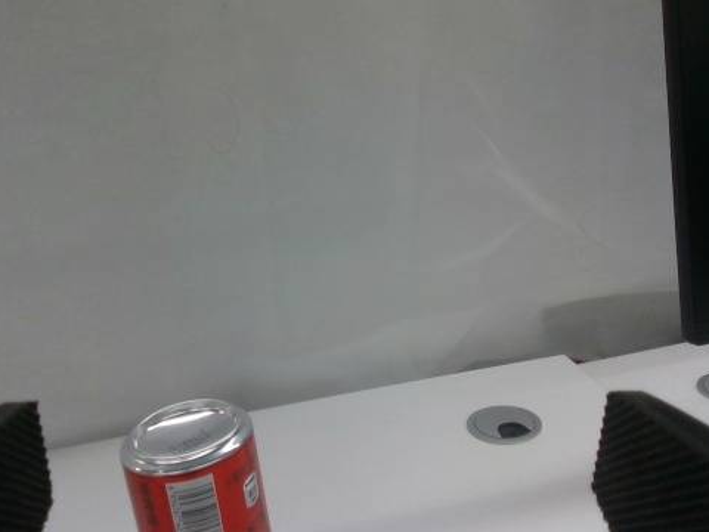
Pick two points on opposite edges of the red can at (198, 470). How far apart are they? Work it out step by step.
Real size ~ 5.4 cm
Edges: (127, 483), (258, 460)
Size in the image = sqrt((258 - 127)**2 + (483 - 460)**2) = 133 px
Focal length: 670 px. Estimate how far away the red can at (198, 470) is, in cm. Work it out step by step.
Distance from the camera = focal length * real size / size in the image = 670 * 5.4 / 133 = 27.2 cm
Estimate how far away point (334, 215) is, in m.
0.610
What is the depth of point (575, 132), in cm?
64.5
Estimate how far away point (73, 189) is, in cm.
55.6
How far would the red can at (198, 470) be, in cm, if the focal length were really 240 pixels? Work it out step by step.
Distance from the camera = focal length * real size / size in the image = 240 * 5.4 / 133 = 9.7 cm
